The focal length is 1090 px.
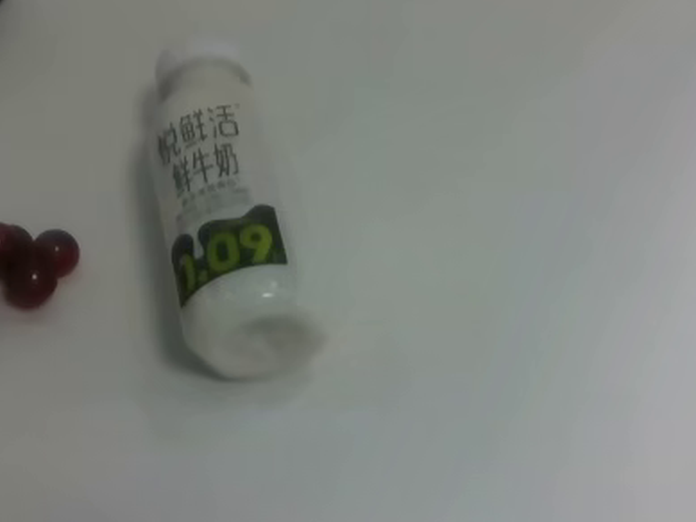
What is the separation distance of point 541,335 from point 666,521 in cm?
8.4

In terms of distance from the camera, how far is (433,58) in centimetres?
51.1

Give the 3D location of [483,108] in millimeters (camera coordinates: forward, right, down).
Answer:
(493, 61, -68)

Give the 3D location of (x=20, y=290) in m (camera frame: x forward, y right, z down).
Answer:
(0.417, -0.123, 0.011)

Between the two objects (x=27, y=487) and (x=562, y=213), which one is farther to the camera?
(x=562, y=213)

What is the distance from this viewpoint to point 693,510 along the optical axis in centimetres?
38.1

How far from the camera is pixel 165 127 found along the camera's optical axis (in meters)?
0.431

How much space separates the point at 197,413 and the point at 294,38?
20.0 cm

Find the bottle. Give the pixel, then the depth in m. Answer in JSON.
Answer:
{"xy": [224, 215], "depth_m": 0.394}

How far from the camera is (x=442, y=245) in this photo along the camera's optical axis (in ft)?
1.471

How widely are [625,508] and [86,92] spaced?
293mm

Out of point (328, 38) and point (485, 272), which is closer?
point (485, 272)

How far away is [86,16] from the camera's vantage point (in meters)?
0.527

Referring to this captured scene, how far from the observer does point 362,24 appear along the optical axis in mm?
524

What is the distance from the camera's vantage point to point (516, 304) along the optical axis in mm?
431

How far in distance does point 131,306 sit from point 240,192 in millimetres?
70

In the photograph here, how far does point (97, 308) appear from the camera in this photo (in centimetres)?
43.1
